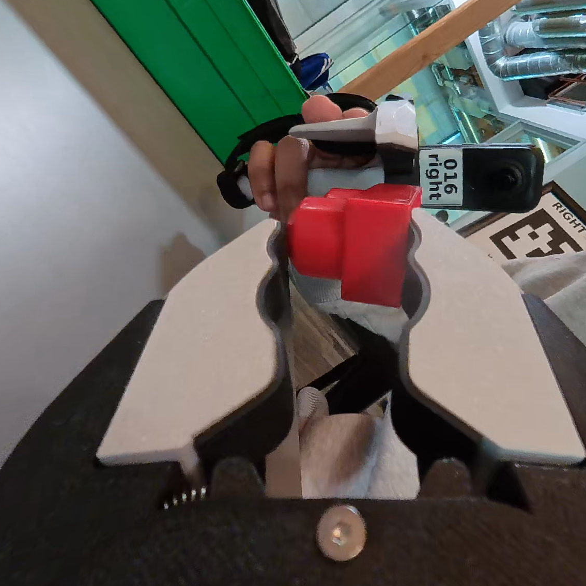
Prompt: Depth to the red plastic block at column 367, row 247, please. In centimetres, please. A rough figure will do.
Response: Close to 12 cm.

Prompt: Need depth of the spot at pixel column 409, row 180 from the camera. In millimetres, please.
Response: Roughly 235 mm.

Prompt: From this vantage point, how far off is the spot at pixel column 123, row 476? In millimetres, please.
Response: Its depth is about 67 mm.

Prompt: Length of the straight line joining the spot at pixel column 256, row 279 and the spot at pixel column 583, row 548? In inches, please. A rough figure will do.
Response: Around 3 in, point to point.

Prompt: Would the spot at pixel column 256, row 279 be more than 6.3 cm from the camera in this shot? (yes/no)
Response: yes

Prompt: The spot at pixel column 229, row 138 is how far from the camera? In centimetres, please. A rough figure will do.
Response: 39 cm from the camera.

